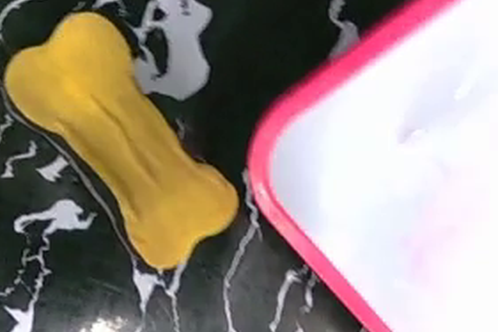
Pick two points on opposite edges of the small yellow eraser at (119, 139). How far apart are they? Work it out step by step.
Real size: about 7.0 cm
Edge pixels: (46, 40), (195, 243)
Apparent size = sqrt((195 - 46)^2 + (243 - 40)^2) = 252 px
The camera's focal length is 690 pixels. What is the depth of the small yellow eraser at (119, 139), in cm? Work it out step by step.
Depth = focal length * real size / apparent size = 690 * 7.0 / 252 = 19.2 cm
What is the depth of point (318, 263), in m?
0.213
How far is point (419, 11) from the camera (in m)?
0.170
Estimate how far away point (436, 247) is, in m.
0.208
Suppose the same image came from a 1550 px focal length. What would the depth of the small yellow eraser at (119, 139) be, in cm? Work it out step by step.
Depth = focal length * real size / apparent size = 1550 * 7.0 / 252 = 43.1 cm
